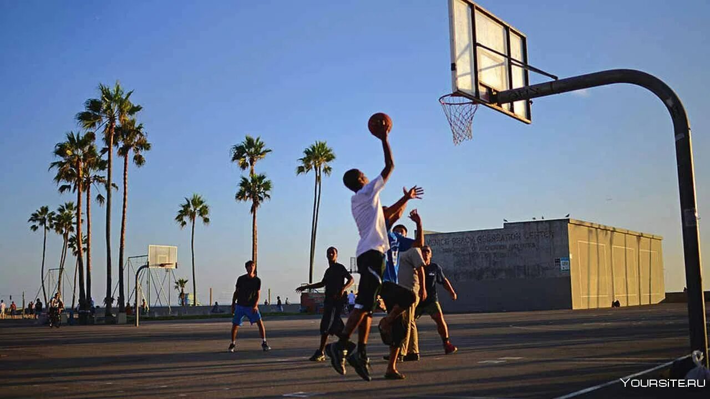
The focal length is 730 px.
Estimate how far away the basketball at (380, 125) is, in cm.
748.8
